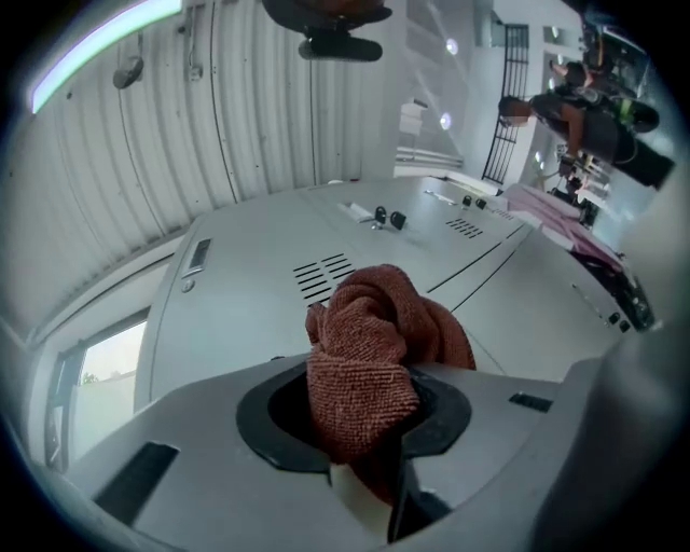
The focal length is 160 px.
Is the rust-brown cloth at pixel (363, 357) out past 0.05 metres from the camera? Write 1 for yes and 0 for no. Answer: 1
Could you estimate how far pixel (392, 355) is from the camera in metres? Leave out the unit. Answer: 0.071
Quick one: depth of pixel (442, 335) in metres? Leave out the unit. Answer: 0.094
What's the length of the vector from pixel (441, 346) to pixel (442, 335) in metres? Leave out the unit. Answer: 0.007
Pixel (441, 346) vs pixel (346, 344): is the first one farther from the camera? Write 1 for yes and 0 for no. Answer: 1
What's the camera's distance to pixel (271, 371) in metres? Leave out the unit. Answer: 0.069
Say the depth of pixel (300, 370). Give it in metres. Leave out the unit. Answer: 0.073
